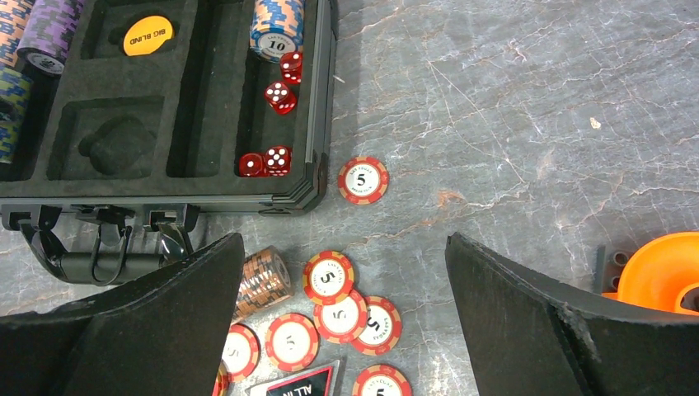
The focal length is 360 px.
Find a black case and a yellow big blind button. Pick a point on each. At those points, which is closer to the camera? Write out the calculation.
Black case: pixel (153, 120), depth ≈ 28.0 cm
Yellow big blind button: pixel (152, 30), depth ≈ 31.7 cm
Comparison: 28.0 < 31.7
Closer: black case
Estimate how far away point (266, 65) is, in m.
0.288
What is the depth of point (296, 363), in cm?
25.2
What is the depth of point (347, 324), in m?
0.250
